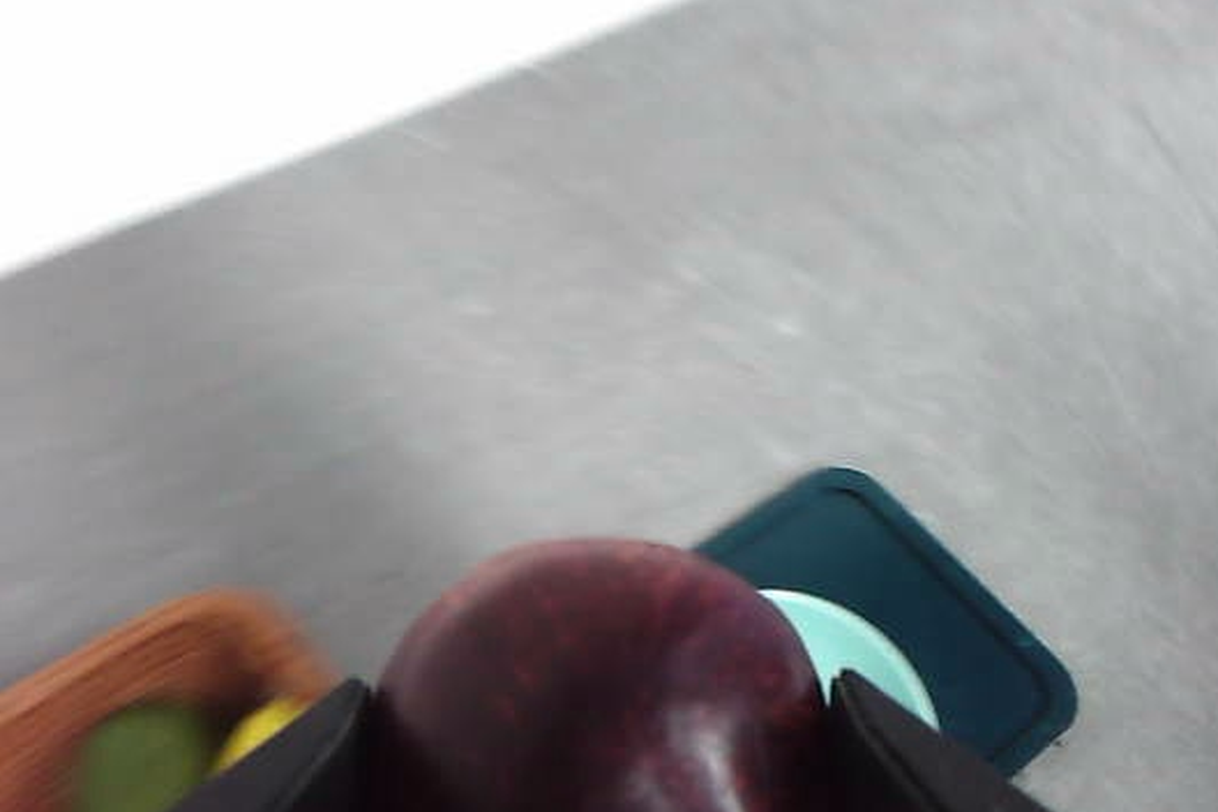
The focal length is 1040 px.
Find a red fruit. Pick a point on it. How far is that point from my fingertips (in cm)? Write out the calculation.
Where the fingertips would meet: pixel (614, 705), depth ≈ 12.3 cm
Red fruit: pixel (605, 810), depth ≈ 9.7 cm
Forward = object depth - fingertip depth = 9.7 - 12.3 = -2.6 cm
Right of the fingertips ≈ -0.1 cm
Down from the fingertips ≈ 0.3 cm
Total distance = sqrt(forward^2 + right^2 + down^2) = sqrt((-2.6)^2 + (-0.1)^2 + 0.3^2) = 2.6 cm
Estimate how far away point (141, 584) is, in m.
0.489
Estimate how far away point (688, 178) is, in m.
0.664
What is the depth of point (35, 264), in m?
0.596
